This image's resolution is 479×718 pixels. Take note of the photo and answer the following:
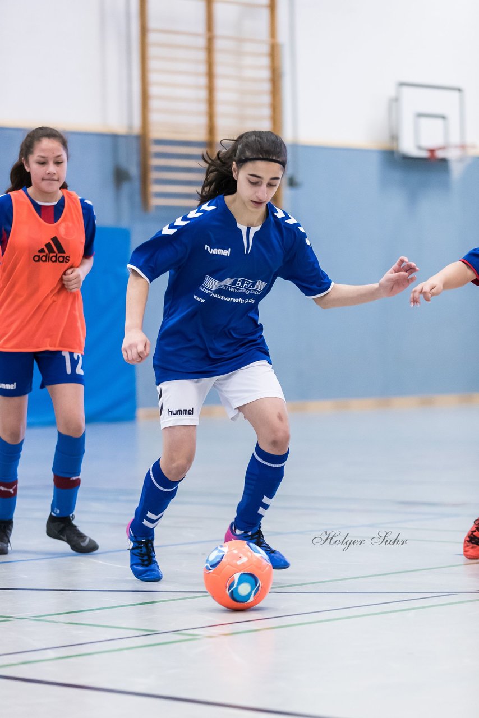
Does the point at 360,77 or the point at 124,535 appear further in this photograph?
the point at 360,77

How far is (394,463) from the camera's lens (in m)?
15.5

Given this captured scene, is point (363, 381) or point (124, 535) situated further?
point (363, 381)

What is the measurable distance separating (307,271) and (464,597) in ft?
6.52

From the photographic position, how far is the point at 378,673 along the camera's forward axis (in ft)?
15.6

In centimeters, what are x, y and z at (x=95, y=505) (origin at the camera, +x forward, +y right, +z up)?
(1173, -74, -75)

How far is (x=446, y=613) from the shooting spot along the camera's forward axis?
19.9 ft

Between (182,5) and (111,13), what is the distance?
123 centimetres

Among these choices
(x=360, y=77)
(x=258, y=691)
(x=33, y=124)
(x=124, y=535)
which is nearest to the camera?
(x=258, y=691)

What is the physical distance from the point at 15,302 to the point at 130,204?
1872cm

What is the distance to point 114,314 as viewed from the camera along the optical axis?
26.2m

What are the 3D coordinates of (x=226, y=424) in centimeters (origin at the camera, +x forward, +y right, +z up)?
(2437, -13, -70)

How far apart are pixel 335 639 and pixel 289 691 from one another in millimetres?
970

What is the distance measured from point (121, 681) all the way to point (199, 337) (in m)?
3.17

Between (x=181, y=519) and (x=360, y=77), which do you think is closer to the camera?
(x=181, y=519)

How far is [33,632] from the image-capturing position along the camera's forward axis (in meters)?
5.80

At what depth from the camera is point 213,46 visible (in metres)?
28.1

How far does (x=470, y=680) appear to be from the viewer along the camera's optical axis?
4613 mm

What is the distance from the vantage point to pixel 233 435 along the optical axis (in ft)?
69.5

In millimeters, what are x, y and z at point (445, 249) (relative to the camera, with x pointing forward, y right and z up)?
(32812, 2943, 1570)

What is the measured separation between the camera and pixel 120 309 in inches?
1034

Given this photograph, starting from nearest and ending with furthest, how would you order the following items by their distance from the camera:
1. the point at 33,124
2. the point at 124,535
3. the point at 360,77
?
the point at 124,535, the point at 33,124, the point at 360,77

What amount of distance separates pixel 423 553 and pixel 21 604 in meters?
2.13
